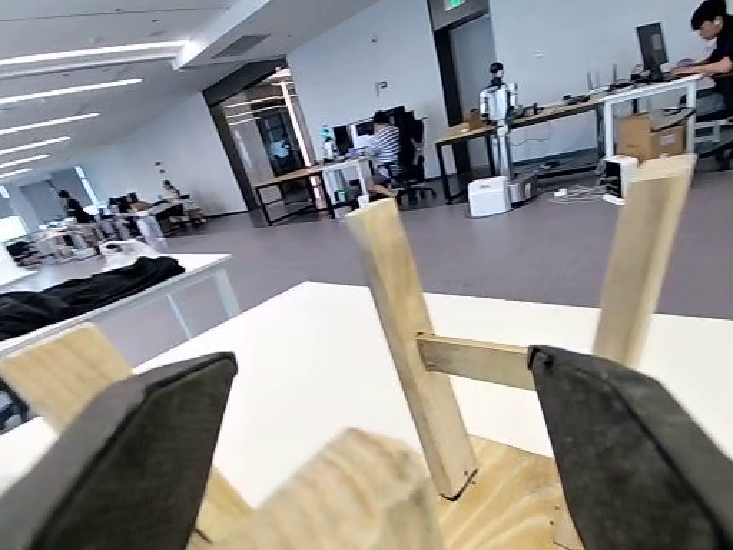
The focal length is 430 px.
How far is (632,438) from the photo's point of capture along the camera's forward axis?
59mm

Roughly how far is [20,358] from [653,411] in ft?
0.692

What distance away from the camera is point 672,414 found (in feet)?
0.192

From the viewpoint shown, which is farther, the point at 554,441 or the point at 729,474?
the point at 554,441

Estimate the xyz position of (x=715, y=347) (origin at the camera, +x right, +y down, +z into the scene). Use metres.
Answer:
(0.316, 0.065, 0.371)

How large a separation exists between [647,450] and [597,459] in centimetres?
1.3

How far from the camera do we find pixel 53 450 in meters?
0.061

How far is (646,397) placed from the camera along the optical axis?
0.062 m

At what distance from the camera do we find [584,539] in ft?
0.236

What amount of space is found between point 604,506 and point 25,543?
7.9 cm

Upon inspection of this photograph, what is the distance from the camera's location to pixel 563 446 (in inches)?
3.19

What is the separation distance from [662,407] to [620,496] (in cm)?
1.5

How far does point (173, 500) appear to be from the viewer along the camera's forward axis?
0.073 metres

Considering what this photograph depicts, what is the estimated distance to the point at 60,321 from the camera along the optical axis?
1.222 metres

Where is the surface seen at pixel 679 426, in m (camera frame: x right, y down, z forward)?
(0.044, 0.021, 0.057)

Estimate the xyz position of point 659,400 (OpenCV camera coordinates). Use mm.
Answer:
(44, 19, 62)

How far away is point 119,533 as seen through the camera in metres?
0.060

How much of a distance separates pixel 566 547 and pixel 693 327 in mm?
292

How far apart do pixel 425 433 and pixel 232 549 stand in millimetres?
197
